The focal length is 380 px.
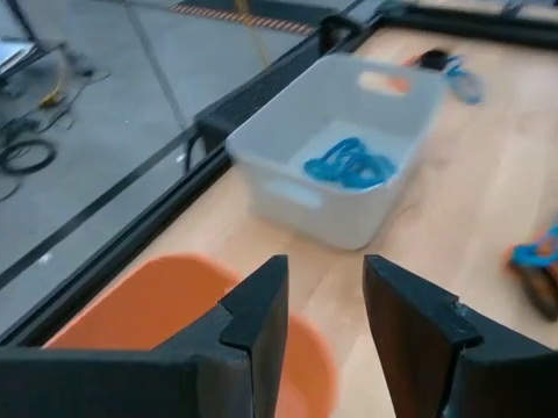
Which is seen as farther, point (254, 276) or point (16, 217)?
point (16, 217)

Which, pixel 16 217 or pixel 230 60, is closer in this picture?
pixel 16 217

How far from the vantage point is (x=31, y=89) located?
255.6cm

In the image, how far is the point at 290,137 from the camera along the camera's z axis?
40.4cm

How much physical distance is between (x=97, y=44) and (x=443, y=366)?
3.529 meters

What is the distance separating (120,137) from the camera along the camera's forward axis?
2063 millimetres

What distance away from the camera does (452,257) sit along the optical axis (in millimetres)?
313

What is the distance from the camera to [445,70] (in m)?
0.521

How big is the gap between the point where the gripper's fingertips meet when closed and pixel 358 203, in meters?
0.173

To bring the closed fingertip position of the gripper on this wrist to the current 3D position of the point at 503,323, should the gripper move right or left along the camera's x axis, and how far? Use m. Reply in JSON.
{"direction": "right", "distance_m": 0.151}

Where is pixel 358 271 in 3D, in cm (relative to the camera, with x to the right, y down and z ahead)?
(6.7, 5.2, 31.3)

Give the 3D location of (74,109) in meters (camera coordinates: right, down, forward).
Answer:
(-1.238, -0.604, 2.326)

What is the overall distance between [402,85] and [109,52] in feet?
9.907

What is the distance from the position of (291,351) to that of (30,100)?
2866 mm

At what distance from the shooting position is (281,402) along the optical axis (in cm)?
24.6

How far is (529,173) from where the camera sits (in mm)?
371

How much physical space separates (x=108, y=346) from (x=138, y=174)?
1.703 meters

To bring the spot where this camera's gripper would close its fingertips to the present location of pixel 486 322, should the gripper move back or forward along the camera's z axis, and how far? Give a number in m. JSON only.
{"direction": "back", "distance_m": 0.043}

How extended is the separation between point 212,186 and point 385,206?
7.37 inches

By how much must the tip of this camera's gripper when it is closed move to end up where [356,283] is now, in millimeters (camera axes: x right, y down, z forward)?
(49, 41, 196)

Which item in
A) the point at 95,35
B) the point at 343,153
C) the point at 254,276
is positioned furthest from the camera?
the point at 95,35

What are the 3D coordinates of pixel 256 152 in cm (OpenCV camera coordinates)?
(-2.1, -5.3, 36.0)

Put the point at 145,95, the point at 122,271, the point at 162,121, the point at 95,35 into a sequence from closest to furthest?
the point at 122,271
the point at 162,121
the point at 145,95
the point at 95,35

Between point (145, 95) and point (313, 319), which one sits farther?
point (145, 95)

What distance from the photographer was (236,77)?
239.8 centimetres

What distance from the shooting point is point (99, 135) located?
2103mm

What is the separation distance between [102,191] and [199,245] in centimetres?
160.9
